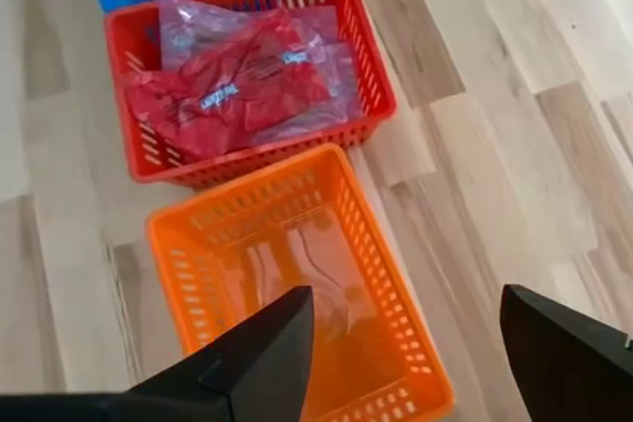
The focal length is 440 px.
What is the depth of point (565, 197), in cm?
29.6
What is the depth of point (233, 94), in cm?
25.7
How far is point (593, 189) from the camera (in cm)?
29.8
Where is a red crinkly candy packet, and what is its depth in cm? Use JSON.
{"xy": [249, 82], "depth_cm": 25.8}
